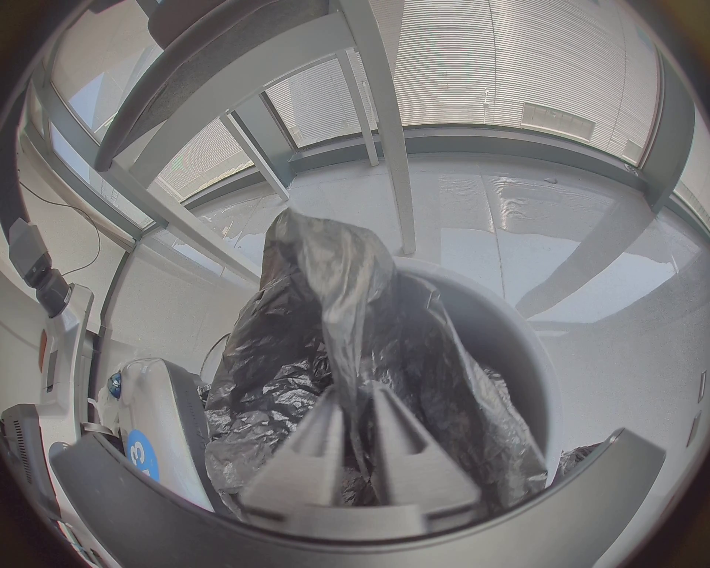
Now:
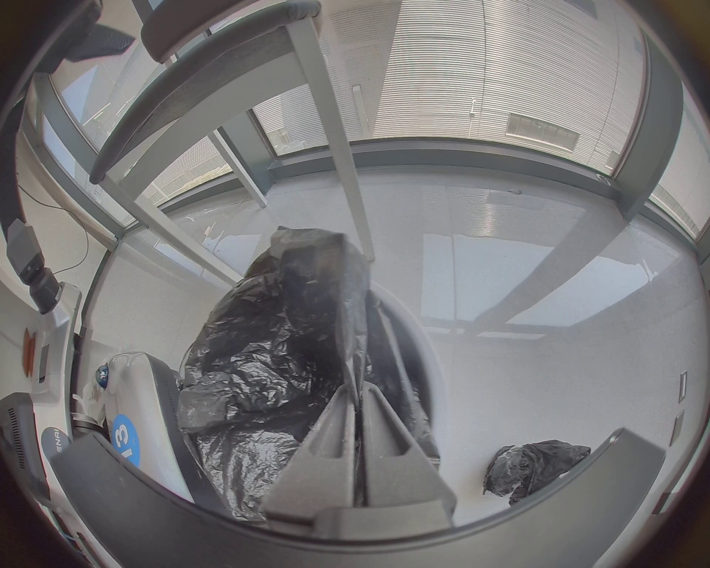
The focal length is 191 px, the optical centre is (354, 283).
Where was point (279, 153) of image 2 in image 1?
[299, 145]
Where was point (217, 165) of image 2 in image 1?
[233, 162]
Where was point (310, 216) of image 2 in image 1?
[335, 208]
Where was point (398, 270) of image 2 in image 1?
[435, 263]
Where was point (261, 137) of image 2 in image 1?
[279, 129]
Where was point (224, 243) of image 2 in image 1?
[244, 242]
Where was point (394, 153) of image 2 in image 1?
[420, 142]
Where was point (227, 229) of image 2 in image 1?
[247, 225]
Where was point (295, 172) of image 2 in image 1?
[315, 165]
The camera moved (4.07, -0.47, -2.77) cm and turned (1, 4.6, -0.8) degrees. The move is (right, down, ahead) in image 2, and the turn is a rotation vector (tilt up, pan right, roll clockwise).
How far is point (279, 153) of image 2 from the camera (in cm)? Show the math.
Same point in image 1: (299, 145)
Lens distortion: too large to triangulate
Estimated depth ≈ 67.4 cm
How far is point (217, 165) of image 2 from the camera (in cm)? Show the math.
Same point in image 1: (233, 162)
Lens distortion: too large to triangulate
Estimated depth ≈ 74.4 cm
